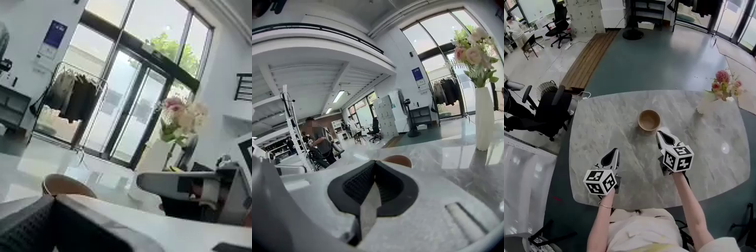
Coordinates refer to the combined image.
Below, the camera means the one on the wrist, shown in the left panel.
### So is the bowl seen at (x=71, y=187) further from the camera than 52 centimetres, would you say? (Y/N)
N.

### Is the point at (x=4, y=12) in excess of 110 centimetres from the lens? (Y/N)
Y.

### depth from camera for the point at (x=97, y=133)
Approximately 390 centimetres.

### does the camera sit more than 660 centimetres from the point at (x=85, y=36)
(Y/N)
N.

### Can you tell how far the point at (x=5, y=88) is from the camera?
About 235 centimetres from the camera.

